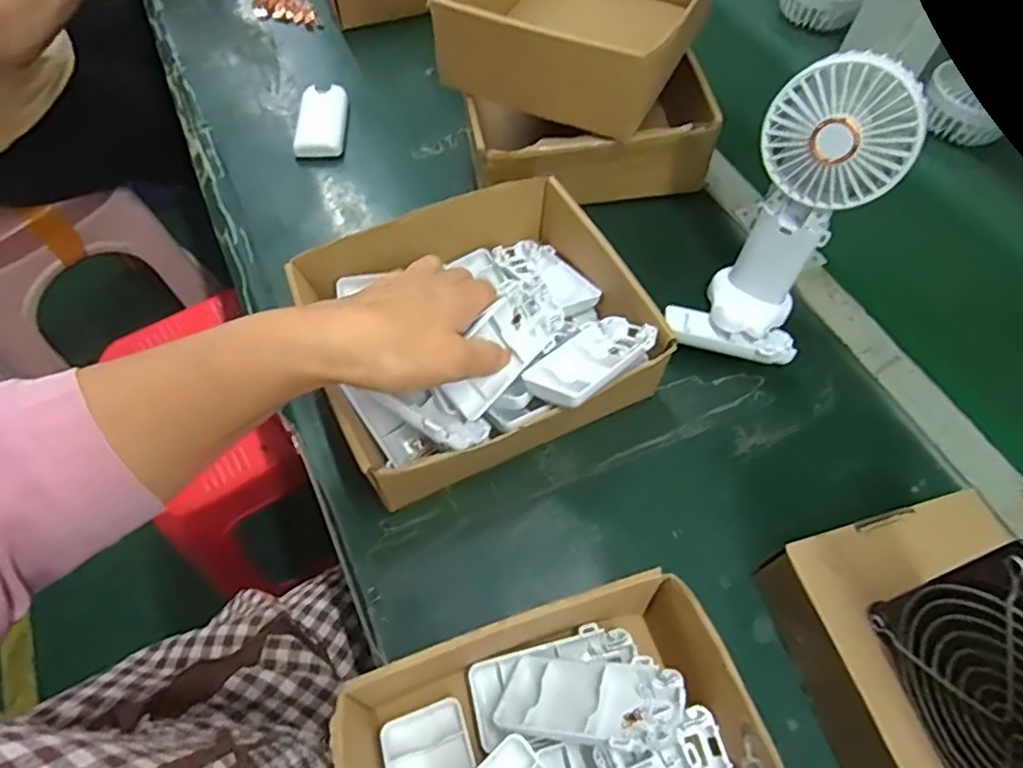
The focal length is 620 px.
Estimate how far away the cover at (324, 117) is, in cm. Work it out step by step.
Edge pixels: (332, 84), (324, 158)
True size ~ 7.2 cm
Apparent size = sqrt((332 - 324)**2 + (158 - 84)**2) = 74 px
Distance = focal length * true size / apparent size = 620 * 7.2 / 74 = 60.3 cm
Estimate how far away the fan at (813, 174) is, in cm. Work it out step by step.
Edge pixels: (883, 55), (728, 355)
True size ~ 22.5 cm
Apparent size = sqrt((883 - 728)**2 + (355 - 55)**2) = 338 px
Distance = focal length * true size / apparent size = 620 * 22.5 / 338 = 41.3 cm
